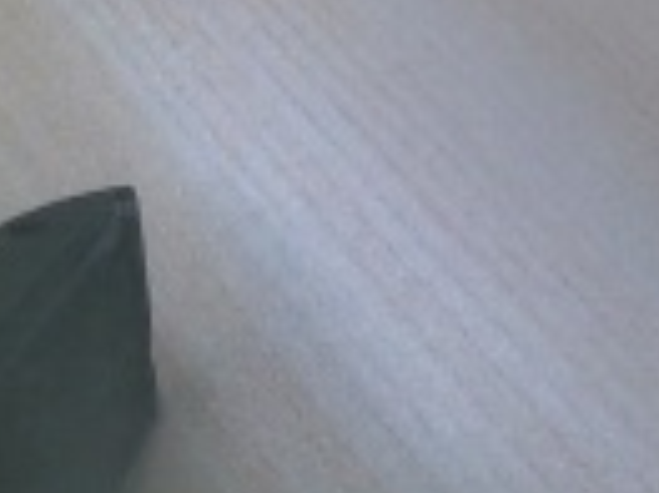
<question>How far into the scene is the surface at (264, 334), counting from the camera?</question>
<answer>approximately 10.9 cm</answer>
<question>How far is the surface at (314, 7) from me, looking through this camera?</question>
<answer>approximately 12.5 cm</answer>
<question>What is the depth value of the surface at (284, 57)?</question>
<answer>approximately 12.3 cm</answer>
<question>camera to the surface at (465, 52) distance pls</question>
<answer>approximately 12.0 cm</answer>
